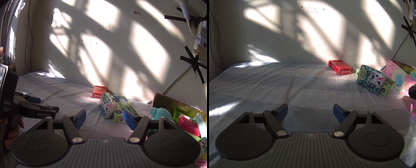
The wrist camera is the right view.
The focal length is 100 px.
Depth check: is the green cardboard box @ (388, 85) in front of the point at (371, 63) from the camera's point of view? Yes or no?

yes

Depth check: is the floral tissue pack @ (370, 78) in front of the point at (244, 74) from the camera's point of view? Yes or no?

yes

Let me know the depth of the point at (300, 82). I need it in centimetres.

About 25.8 centimetres.

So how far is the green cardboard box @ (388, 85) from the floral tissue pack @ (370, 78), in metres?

That's roughly 0.060 metres.

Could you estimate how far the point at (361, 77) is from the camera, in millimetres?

Around 242 millimetres.

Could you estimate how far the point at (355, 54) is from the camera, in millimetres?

It's about 351 millimetres away.

